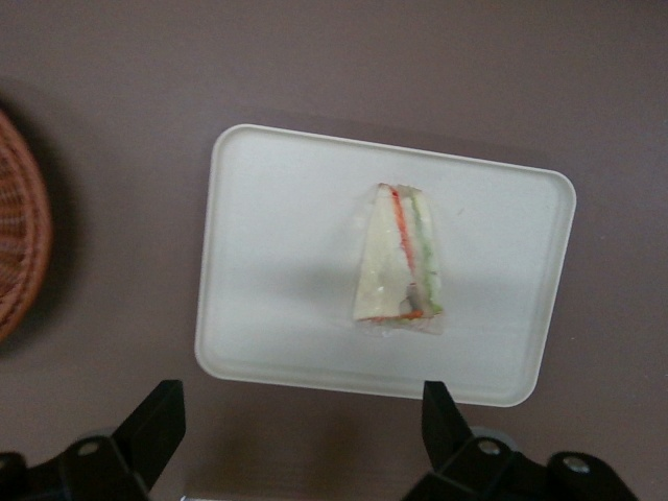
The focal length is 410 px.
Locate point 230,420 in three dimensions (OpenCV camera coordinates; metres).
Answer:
(-0.119, 0.183, 0.451)

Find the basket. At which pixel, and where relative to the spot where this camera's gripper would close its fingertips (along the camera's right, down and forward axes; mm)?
(19, 235), offset (-298, -72, 229)

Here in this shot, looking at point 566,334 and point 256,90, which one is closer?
point 256,90

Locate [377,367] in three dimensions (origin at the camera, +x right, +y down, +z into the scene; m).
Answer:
(0.045, 0.124, 0.448)

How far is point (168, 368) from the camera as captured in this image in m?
0.44

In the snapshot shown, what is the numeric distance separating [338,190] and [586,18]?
0.990ft

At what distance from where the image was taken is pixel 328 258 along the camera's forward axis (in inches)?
16.77

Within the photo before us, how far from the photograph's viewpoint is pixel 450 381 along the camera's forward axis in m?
0.46

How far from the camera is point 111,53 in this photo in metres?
0.39

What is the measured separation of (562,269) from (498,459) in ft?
1.32

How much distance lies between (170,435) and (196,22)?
0.39 m

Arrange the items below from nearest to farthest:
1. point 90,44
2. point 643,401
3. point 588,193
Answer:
point 90,44, point 588,193, point 643,401

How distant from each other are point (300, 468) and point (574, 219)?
0.41 m

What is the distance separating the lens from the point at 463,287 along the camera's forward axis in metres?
0.44

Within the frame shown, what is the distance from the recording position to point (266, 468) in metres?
0.46

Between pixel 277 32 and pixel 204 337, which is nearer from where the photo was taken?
pixel 277 32

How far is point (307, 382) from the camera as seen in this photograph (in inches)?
17.52

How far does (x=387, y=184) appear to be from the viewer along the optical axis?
0.42m
